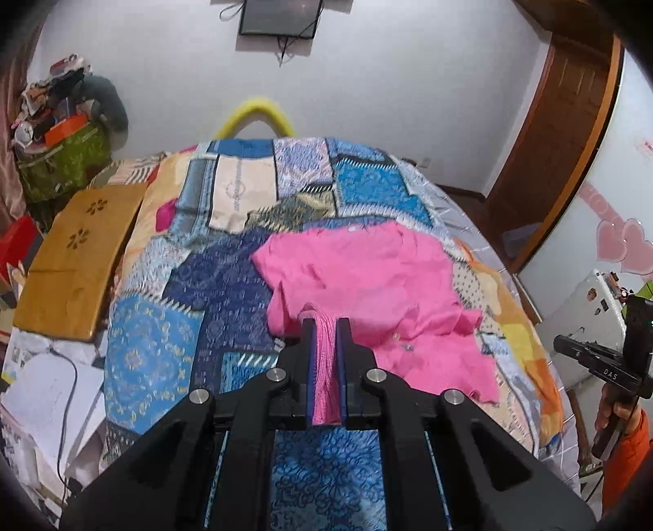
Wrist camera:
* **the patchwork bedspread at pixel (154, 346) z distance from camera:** 0.9 ft.
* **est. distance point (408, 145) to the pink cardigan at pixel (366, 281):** 5.5 ft.
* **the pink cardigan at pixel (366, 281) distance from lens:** 1.2 ft.
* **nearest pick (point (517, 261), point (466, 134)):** Point (517, 261).
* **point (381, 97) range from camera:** 4.4 ft.
